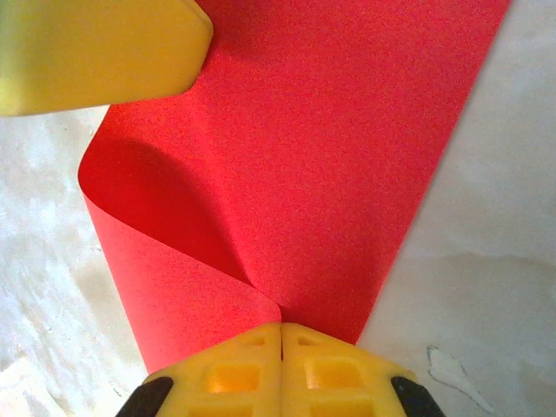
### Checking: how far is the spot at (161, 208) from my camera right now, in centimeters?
About 10.7cm.

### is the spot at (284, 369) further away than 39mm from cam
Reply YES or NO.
YES

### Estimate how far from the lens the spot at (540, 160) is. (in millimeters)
Maybe 61mm.

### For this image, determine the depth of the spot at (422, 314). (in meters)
Around 0.075m.

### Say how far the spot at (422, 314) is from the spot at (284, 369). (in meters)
Approximately 0.033m.

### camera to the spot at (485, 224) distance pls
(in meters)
Approximately 0.067m.

